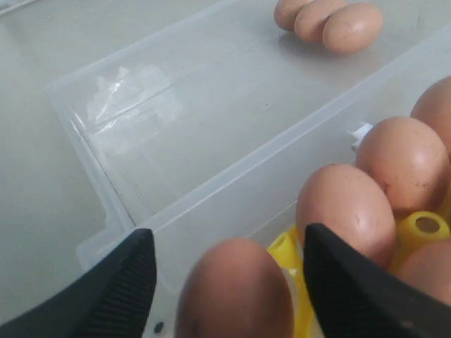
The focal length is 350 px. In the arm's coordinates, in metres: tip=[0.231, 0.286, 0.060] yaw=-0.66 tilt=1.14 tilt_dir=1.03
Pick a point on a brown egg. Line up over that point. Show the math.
Brown egg: pixel (340, 197)
Going straight down, the gripper lands at: (228, 252)
Error right in the picture ~ 0.044 m
Error up in the picture ~ 0.030 m
Picture right, in the arm's axes = (cos(yaw), sin(yaw)) = (cos(-0.66), sin(-0.66)) = (0.790, -0.613)
Picture up, in the arm's axes = (-sin(yaw), cos(yaw)) = (0.613, 0.790)
Move = error right * picture right + error up * picture up = 0.044 * (0.790, -0.613) + 0.030 * (0.613, 0.790) = (0.053, -0.003) m
New position = tip + move = (0.231, 0.286) + (0.053, -0.003) = (0.284, 0.283) m
Length of the move = sqrt(0.053**2 + (-0.003)**2) = 0.053 m
Already lined up (within 0.02 m)? 0.053 >= 0.02, so no
